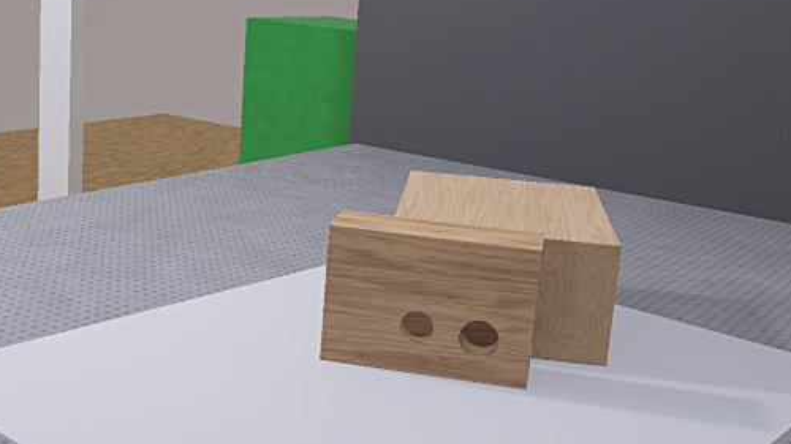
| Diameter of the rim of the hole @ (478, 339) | 0.028 meters |
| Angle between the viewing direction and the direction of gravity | 76° |
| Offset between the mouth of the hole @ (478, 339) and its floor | 0.025 meters |
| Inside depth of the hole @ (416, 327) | 0.014 meters |
